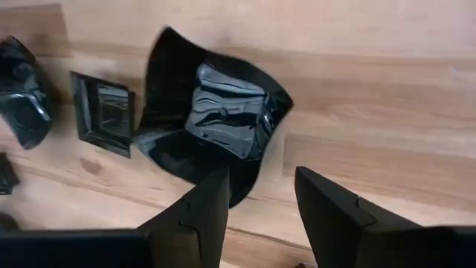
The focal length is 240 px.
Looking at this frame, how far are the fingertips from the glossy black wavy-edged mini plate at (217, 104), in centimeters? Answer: 6.4
